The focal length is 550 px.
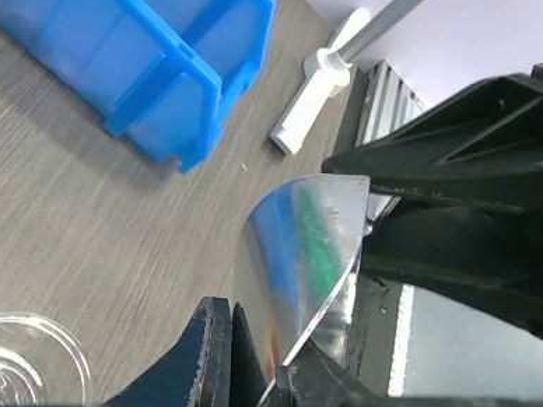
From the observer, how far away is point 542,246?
0.204 metres

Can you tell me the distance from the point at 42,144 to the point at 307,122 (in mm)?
304

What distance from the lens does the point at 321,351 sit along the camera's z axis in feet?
0.335

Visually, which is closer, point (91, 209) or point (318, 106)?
point (91, 209)

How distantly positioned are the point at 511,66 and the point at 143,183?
634 mm

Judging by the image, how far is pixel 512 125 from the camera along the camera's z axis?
19.2 centimetres

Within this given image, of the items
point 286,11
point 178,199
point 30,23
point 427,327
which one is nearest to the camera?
point 30,23

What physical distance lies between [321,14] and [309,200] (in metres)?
0.714

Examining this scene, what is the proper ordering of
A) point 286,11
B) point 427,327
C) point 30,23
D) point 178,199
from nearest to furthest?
point 30,23
point 178,199
point 427,327
point 286,11

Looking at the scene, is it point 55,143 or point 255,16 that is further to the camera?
point 255,16

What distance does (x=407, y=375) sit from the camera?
1.923 feet

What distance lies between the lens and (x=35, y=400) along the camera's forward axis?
321mm

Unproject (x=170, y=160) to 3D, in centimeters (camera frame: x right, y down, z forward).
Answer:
(-8.9, -3.7, 48.2)

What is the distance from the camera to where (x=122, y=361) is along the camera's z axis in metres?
0.371

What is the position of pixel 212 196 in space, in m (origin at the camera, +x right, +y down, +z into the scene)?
(-0.054, -0.006, 0.498)

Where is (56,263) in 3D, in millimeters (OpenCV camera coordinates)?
(-146, 41, 369)

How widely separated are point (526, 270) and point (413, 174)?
0.056m

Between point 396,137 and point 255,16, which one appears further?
point 255,16

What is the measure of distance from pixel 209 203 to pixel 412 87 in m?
0.532

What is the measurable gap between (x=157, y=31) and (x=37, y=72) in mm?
119

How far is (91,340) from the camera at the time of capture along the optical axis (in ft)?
1.190

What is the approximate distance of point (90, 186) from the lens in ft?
1.360

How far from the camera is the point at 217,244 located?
0.478 meters
